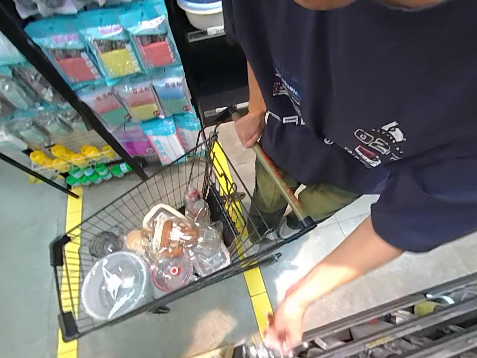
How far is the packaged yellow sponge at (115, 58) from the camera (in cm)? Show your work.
Edge pixels: (86, 27), (115, 83)
Actual span ≈ 23.6 cm
Span in pixels = √((115 − 86)² + (83 − 27)²) = 63 px
Focal length ≈ 220 px
Depth = focal length × actual span ÷ span in pixels = 220 × 23.6 ÷ 63 = 82.4 cm
